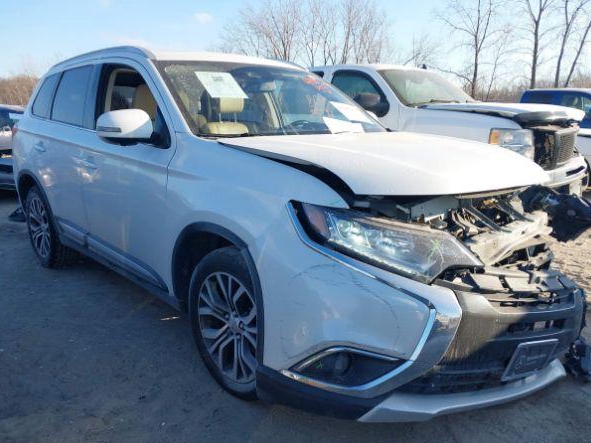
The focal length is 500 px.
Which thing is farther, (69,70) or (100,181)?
(69,70)

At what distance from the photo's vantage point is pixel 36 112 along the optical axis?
4.78 meters

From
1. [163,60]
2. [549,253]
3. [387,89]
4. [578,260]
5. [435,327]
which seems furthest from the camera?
[387,89]

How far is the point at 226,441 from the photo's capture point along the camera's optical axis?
7.68ft

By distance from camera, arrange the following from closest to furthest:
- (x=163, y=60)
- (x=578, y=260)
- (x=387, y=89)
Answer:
(x=163, y=60), (x=578, y=260), (x=387, y=89)

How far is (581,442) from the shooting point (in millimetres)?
2315

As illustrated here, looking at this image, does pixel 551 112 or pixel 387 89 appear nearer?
pixel 551 112

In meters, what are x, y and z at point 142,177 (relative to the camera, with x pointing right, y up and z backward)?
(-0.93, 0.27, -3.01)

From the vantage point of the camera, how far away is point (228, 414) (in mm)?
2535

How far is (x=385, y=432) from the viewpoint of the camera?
7.83 feet

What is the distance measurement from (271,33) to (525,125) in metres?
20.6

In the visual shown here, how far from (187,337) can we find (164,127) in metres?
1.43

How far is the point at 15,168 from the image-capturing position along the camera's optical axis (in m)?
5.04

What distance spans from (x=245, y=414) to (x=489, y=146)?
6.74 feet

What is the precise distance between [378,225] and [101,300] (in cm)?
286

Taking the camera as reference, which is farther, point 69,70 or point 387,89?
point 387,89

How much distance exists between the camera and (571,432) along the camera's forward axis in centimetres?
238

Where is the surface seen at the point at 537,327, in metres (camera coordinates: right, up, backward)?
(1.06, -0.46, -2.16)

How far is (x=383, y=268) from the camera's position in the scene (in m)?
1.94

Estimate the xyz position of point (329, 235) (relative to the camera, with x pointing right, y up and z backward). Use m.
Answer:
(0.14, -0.06, -2.00)

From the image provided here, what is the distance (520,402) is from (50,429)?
2413mm

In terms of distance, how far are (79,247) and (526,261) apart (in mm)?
3339

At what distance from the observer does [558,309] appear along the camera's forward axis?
219 cm
